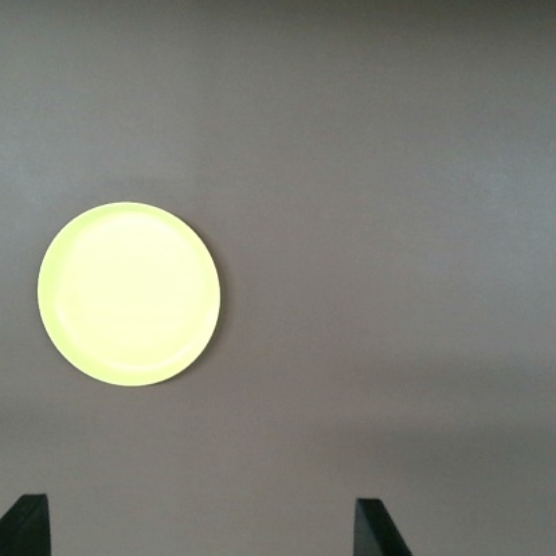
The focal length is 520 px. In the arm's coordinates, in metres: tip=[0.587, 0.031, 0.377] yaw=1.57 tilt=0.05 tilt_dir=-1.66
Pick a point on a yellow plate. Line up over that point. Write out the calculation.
Yellow plate: at (129, 292)
Spot straight below the gripper: (246, 338)
Offset right in the image ~ -0.120 m
Offset up in the image ~ 0.049 m
Image right, in the arm's axes = (cos(yaw), sin(yaw)) = (cos(1.57), sin(1.57)) = (0.001, 1.000)
Image up, in the arm's axes = (-sin(yaw), cos(yaw)) = (-1.000, 0.001)
Move = offset right * image right + offset up * image up = -0.120 * (0.001, 1.000) + 0.049 * (-1.000, 0.001) = (-0.049, -0.120) m
New position = tip + move = (0.587, 0.031) + (-0.049, -0.120) = (0.538, -0.089) m
Length of the move = sqrt((-0.049)**2 + (-0.120)**2) = 0.130 m
Lined up before the move (within 0.02 m)? 0.130 >= 0.02, so no
